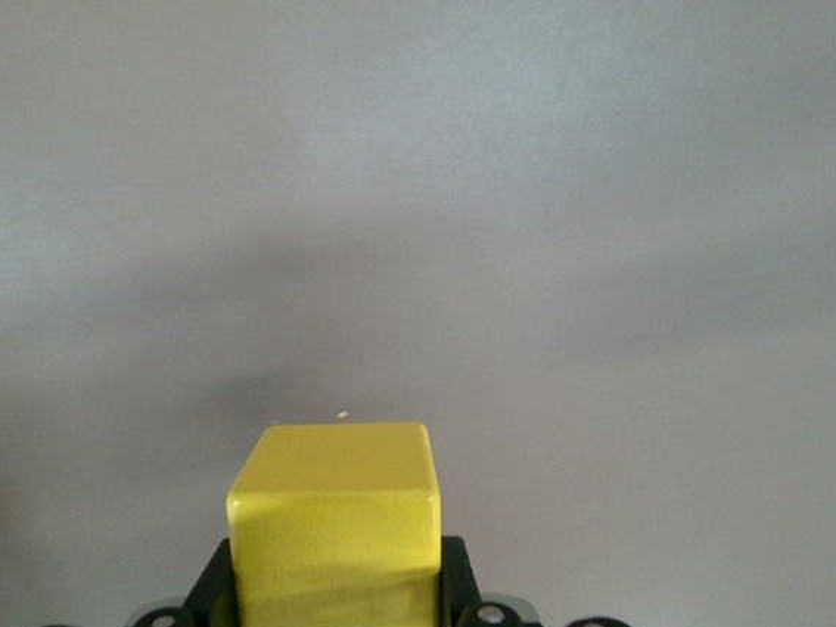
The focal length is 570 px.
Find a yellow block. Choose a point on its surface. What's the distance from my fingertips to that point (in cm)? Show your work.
Where the fingertips would meet: at (341, 564), depth ≈ 16.4 cm
Yellow block: at (335, 505), depth ≈ 13.3 cm
Forward = object depth - fingertip depth = 13.3 - 16.4 = -3.1 cm
Right of the fingertips ≈ 0.1 cm
Down from the fingertips ≈ -2.5 cm
Total distance = √(forward² + right² + down²) = √((-3.1)² + 0.1² + (-2.5)²) = 4.0 cm
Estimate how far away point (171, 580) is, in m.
0.417
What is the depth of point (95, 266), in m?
0.347
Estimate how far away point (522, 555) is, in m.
0.406
